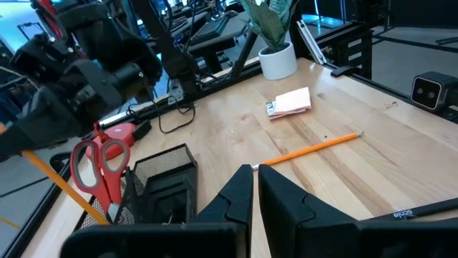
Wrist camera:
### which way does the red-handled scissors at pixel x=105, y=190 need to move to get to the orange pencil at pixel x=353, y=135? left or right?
right

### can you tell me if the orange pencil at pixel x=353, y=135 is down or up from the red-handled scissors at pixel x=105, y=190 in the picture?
up

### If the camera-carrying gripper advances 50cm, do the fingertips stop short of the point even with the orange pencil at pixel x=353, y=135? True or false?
False.

